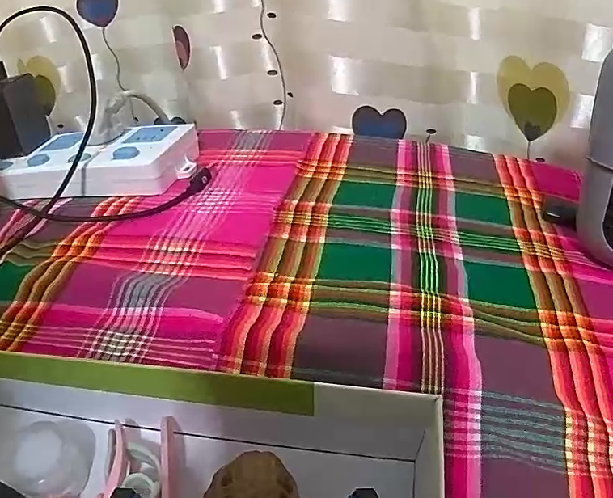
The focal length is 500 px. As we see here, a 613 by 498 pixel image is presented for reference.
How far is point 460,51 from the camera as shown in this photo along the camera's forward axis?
390mm

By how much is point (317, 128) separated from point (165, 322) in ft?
0.857

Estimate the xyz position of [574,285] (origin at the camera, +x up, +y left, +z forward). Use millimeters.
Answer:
(-11, -145, 243)

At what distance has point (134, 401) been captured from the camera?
152 mm

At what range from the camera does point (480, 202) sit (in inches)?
12.33

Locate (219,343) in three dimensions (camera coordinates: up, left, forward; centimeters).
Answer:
(-3.9, 3.6, 20.1)

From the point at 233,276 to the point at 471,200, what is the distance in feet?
0.545

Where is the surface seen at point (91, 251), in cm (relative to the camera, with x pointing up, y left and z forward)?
(0.2, 12.3, 27.2)

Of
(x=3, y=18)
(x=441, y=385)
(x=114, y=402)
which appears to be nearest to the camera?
(x=114, y=402)

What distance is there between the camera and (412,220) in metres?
0.290

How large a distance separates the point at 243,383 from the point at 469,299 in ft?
0.432

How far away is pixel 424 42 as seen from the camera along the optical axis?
1.262 ft

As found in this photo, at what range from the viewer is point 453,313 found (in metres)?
0.220

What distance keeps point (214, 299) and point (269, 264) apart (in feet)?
0.126

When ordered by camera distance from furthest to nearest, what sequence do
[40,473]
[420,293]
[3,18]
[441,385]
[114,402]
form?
[3,18]
[420,293]
[441,385]
[114,402]
[40,473]

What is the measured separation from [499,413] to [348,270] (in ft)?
0.343

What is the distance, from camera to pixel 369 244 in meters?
0.268

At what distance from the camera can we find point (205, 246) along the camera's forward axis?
0.266m

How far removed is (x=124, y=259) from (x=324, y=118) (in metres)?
0.229

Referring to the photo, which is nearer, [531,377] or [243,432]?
[243,432]

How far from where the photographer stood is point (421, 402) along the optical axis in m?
0.136

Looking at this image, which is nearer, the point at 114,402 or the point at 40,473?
the point at 40,473

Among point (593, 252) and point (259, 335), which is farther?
point (593, 252)
